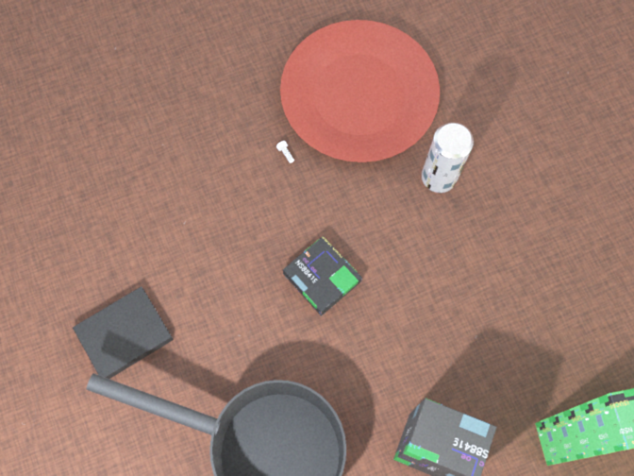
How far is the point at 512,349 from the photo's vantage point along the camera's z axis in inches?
46.13

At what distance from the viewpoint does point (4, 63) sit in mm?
1305

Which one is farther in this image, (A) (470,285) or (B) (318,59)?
(B) (318,59)

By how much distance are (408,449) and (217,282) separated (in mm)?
382

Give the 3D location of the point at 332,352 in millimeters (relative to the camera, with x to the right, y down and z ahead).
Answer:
(22, 161, 1167)

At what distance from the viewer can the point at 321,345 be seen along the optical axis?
1170mm

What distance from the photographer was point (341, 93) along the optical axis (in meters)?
1.291

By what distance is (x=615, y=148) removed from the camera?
1271 mm

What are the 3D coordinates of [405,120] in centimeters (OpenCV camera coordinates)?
(13.4, -17.9, 127.3)

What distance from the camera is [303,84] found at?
128.9 centimetres

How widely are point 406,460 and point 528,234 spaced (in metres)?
0.384

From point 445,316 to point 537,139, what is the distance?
315 millimetres

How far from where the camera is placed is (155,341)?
1.145 metres

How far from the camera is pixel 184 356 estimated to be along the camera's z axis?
116.2cm

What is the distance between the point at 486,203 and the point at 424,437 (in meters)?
0.409

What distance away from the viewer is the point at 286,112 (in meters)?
1.261

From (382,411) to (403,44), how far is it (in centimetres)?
56.5

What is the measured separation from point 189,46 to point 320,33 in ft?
0.689

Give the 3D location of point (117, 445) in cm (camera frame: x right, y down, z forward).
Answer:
(-27.2, 28.2, 112.2)
